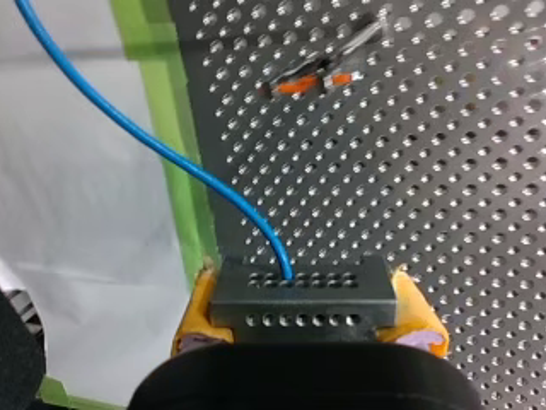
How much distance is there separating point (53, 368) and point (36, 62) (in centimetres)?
42.6

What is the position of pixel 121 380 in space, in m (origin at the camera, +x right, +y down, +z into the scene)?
(-0.188, 0.218, 0.645)

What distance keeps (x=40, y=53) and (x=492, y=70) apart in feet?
1.22

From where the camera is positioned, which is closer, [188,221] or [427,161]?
[427,161]

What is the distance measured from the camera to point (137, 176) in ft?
1.60

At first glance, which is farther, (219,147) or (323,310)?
(219,147)

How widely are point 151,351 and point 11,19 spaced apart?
36.5 cm

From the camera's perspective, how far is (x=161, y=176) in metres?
0.47

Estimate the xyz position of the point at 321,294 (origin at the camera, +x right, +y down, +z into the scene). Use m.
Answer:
(0.011, 0.020, 0.111)

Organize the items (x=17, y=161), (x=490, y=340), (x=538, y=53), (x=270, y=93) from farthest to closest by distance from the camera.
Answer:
1. (x=17, y=161)
2. (x=490, y=340)
3. (x=270, y=93)
4. (x=538, y=53)

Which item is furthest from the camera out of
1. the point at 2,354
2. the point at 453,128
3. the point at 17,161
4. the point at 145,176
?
the point at 2,354

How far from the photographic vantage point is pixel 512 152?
352mm

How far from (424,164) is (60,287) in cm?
46.3

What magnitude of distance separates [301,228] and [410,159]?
11.3 centimetres

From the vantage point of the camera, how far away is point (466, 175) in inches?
14.52

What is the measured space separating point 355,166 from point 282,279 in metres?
0.29

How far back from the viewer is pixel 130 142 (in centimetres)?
47.0

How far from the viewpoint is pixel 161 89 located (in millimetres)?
430

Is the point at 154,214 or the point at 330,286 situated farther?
the point at 154,214

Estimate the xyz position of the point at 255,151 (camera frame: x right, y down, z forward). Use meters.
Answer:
(-0.015, -0.044, 0.424)

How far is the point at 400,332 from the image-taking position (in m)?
0.11

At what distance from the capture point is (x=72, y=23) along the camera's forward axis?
434 millimetres

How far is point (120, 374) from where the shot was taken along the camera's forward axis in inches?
25.24
